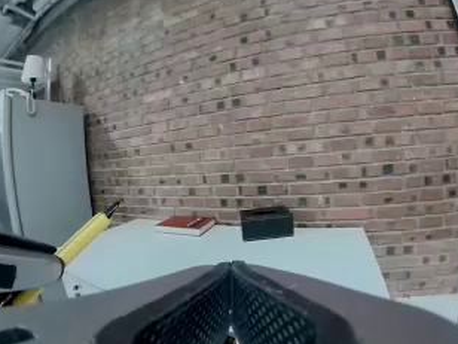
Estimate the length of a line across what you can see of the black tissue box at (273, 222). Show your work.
Real size ≈ 19.7 cm
Endpoints: (241, 226), (292, 220)
Apparent size = √((292 - 241)² + (226 - 220)²) = 51 px
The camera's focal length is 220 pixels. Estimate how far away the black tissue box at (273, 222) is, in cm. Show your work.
Distance from the camera = focal length × real size / apparent size = 220 × 19.7 / 51 = 85.0 cm
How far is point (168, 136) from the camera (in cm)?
114.2
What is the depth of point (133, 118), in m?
1.232
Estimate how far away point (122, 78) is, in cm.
125.8
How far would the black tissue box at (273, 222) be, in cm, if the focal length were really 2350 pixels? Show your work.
Distance from the camera = focal length × real size / apparent size = 2350 × 19.7 / 51 = 907.7 cm
